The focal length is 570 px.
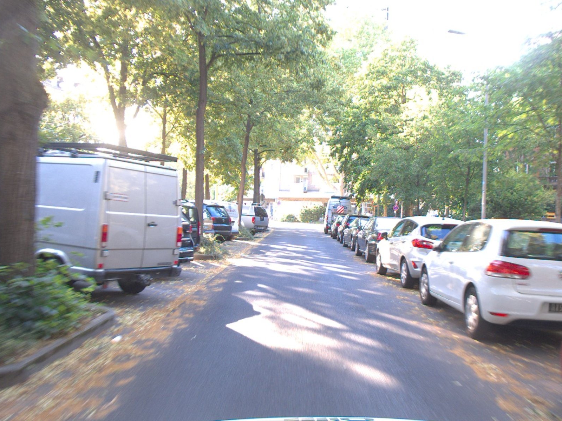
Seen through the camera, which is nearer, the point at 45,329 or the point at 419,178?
the point at 45,329

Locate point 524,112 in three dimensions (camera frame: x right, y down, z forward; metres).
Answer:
(6.04, -2.31, 13.85)

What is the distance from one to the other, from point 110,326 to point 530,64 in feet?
32.8

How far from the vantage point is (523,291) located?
21.5 ft

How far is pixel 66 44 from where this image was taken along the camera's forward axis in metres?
5.95

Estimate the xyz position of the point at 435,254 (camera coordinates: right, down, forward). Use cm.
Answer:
(258, 71, 941)

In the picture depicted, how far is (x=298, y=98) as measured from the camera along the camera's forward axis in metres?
28.1

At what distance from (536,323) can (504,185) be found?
52.0 ft

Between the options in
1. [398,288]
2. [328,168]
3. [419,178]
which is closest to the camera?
[398,288]

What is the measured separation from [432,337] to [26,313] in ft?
15.0

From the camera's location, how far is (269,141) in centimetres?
4035

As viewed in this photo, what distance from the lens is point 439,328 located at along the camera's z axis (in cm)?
749

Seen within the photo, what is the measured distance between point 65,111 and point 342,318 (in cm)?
4343

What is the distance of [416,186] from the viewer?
29092mm

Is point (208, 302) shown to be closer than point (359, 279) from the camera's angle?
Yes

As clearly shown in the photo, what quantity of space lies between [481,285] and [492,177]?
1468cm

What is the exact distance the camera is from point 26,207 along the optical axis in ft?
19.7

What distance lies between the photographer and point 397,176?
91.7 ft

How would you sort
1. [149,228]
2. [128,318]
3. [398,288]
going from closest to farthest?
[128,318], [149,228], [398,288]

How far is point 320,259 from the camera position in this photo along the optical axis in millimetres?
17805

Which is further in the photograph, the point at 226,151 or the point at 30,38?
the point at 226,151

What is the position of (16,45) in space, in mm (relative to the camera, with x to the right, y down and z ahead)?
(-2650, -1573, 5761)

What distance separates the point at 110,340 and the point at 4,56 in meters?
3.07
